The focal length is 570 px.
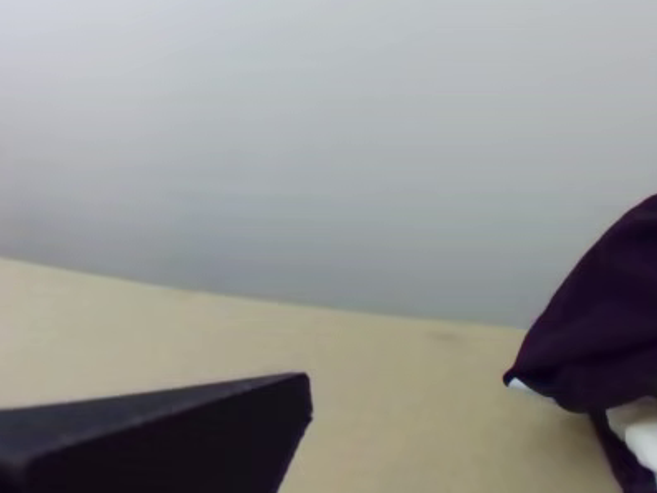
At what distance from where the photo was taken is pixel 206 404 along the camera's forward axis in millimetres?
78

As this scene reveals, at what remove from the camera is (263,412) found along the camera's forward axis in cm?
9.3

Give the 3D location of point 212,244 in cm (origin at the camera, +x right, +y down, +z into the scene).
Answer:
(-16.1, -0.3, 77.2)

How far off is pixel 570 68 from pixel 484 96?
10.4 cm

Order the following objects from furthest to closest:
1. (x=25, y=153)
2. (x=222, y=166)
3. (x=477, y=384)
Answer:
(x=25, y=153)
(x=222, y=166)
(x=477, y=384)

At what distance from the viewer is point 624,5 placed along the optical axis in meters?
0.533

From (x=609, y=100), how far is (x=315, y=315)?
1.311 feet

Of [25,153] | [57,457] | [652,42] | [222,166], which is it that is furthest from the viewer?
[25,153]

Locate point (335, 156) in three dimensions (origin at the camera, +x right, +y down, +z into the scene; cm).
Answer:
(0.6, -10.8, 68.6)

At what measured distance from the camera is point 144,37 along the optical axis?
2.435 feet

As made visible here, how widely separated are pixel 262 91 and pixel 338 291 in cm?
27.0

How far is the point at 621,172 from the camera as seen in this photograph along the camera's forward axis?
57.9 centimetres

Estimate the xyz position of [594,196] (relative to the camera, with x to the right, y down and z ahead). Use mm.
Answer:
(300, -59, 595)

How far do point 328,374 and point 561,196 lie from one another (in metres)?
0.349

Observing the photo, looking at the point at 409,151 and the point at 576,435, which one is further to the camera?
the point at 409,151

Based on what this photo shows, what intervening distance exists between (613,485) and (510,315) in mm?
385

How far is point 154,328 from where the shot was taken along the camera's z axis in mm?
532

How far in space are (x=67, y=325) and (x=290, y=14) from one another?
0.438 metres

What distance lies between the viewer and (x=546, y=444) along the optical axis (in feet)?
1.094

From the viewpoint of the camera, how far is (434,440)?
349 mm

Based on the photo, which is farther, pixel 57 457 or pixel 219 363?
pixel 219 363

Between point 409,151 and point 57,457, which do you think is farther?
point 409,151

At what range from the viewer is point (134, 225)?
811 millimetres
